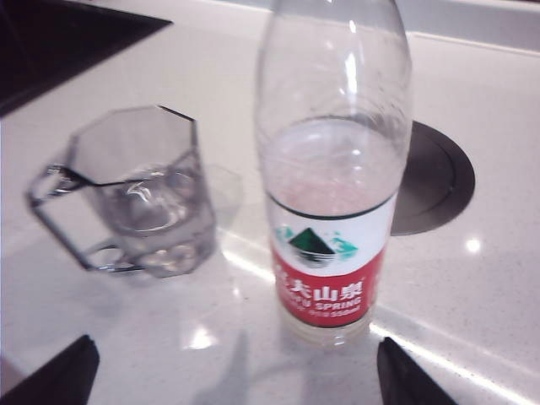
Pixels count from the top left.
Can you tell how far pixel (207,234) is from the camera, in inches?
10.9
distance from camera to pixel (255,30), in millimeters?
595
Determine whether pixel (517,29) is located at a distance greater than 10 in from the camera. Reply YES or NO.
YES.
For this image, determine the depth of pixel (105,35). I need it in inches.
24.5
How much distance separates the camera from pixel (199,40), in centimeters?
58.3
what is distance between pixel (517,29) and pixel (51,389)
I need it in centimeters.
59.1
